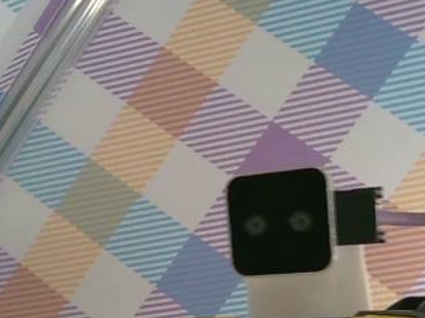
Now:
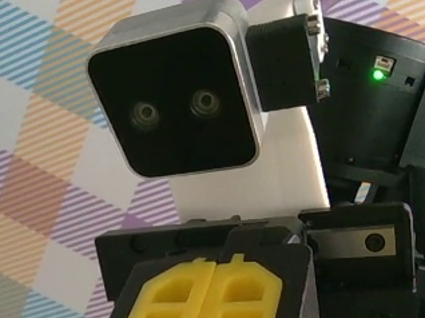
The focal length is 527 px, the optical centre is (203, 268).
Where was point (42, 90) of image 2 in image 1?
[63, 211]
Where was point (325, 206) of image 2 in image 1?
out of view
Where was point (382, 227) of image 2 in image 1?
moved
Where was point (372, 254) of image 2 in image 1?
out of view
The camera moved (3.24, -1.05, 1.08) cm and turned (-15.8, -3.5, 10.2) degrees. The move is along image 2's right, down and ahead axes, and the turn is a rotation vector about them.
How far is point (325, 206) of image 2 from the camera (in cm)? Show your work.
Match in image 1: out of view, so can't triangulate
Estimated depth ~ 17.0 cm
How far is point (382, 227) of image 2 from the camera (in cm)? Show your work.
Match in image 1: it moved, so can't triangulate
Estimated depth ~ 15.7 cm
